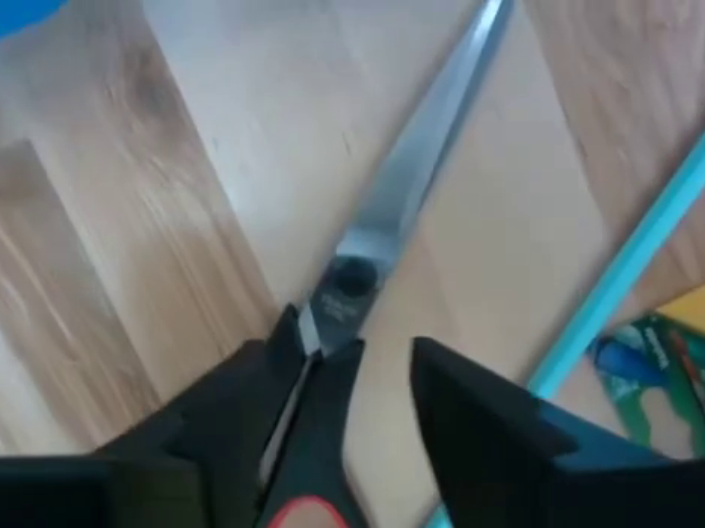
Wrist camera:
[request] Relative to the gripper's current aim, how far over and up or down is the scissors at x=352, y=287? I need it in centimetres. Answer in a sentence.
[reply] Centering the claw on the scissors at x=352, y=287 means moving it 0.6 centimeters right and 0.7 centimeters up.
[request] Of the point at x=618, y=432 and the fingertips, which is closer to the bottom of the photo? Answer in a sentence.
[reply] The point at x=618, y=432 is closer to the bottom edge than the fingertips.
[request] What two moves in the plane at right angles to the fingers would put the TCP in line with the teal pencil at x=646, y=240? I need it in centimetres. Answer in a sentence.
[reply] Aiming the tool tip at the teal pencil at x=646, y=240 without moving forward requires 8.1 centimeters right and 2.1 centimeters up.
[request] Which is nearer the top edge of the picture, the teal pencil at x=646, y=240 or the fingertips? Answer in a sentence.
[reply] The teal pencil at x=646, y=240 is closer to the top edge than the fingertips.
